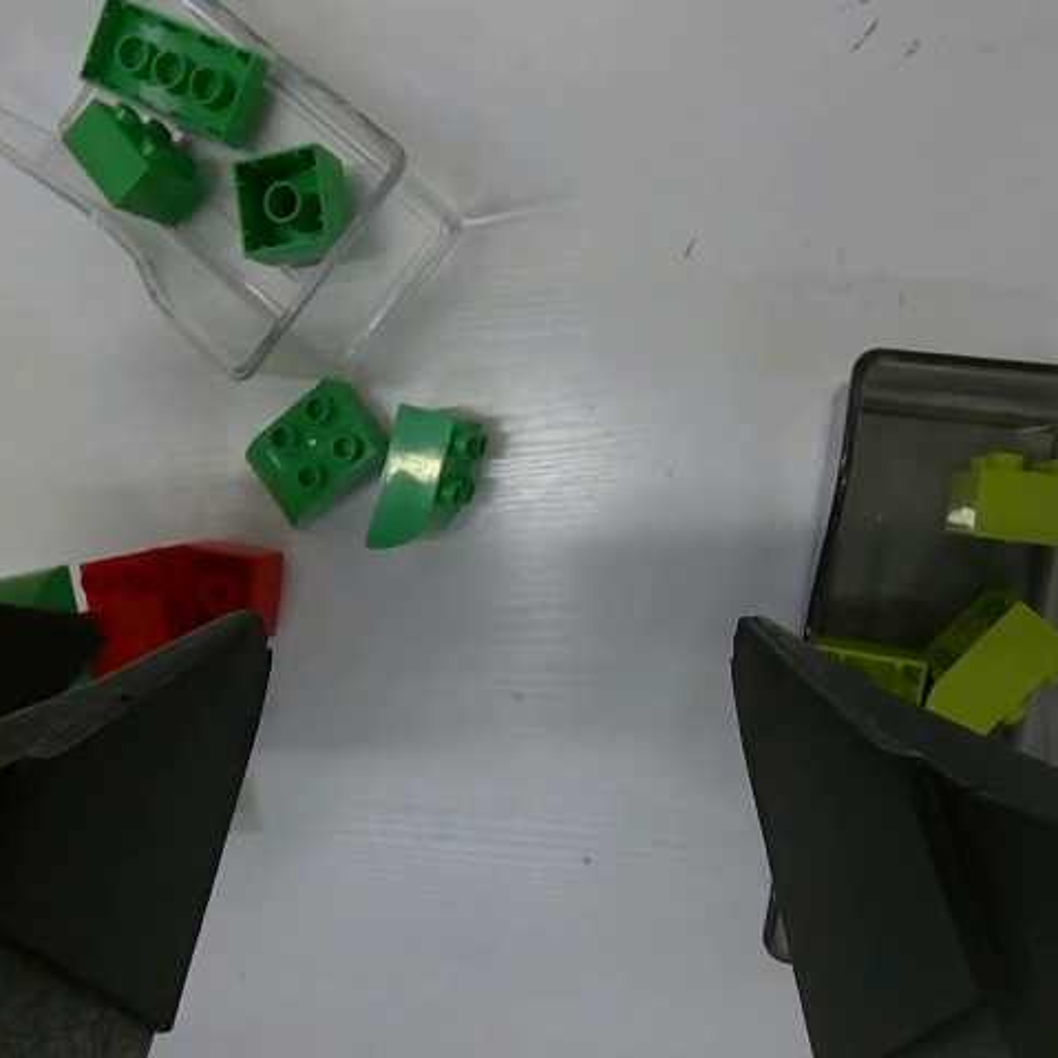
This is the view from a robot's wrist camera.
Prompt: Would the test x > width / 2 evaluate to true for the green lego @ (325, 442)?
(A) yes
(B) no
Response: B

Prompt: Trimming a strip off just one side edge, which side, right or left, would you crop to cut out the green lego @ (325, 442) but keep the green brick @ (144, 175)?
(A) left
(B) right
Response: B

